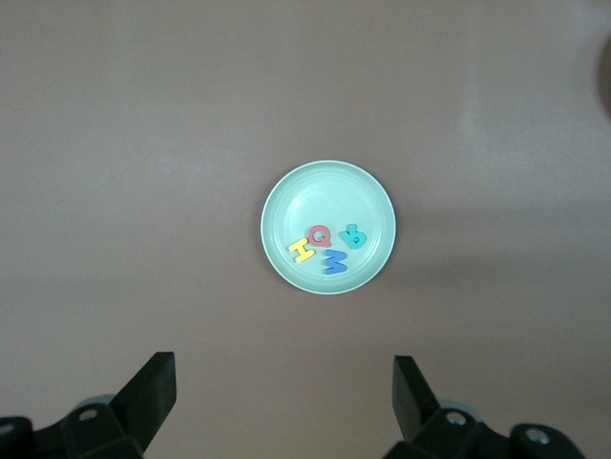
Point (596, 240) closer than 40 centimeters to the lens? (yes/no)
no
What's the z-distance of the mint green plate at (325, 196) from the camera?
57 centimeters
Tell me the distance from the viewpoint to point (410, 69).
55 centimeters
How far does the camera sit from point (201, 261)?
58 centimeters
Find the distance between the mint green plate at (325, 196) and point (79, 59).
42 centimeters
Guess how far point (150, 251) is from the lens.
58 centimeters
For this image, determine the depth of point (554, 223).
57 centimeters
